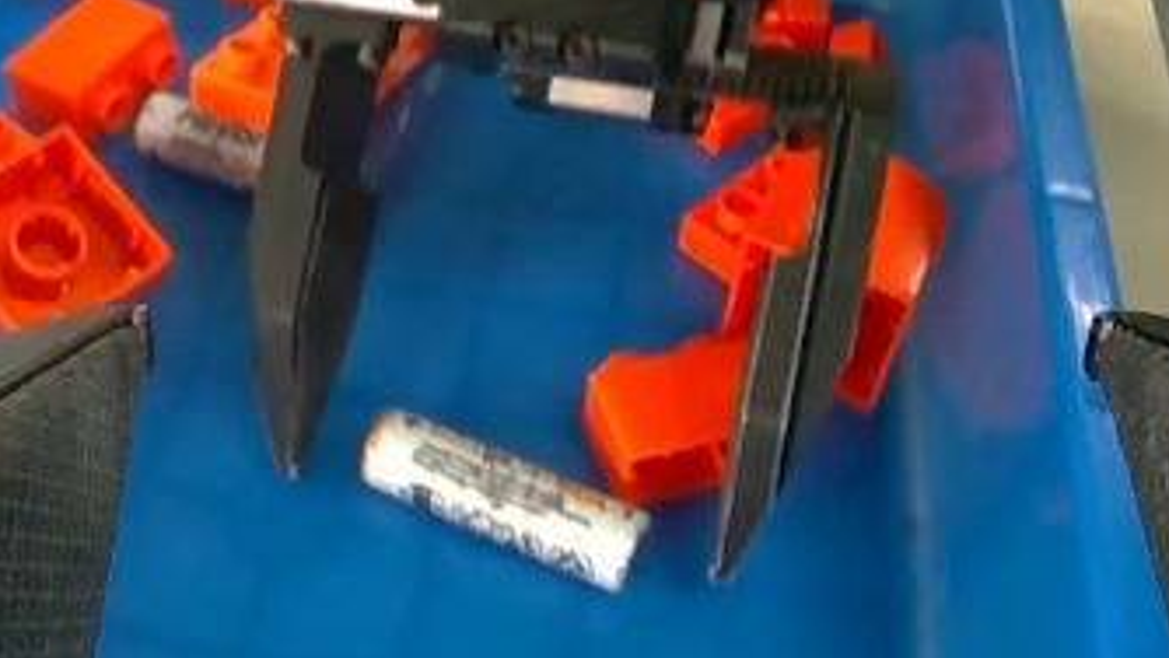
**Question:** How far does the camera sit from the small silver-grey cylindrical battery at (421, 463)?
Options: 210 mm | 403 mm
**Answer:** 210 mm

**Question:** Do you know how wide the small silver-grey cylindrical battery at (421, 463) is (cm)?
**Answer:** 1.3 cm

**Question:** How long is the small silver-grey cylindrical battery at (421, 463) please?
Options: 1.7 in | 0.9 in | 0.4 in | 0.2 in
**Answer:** 1.7 in

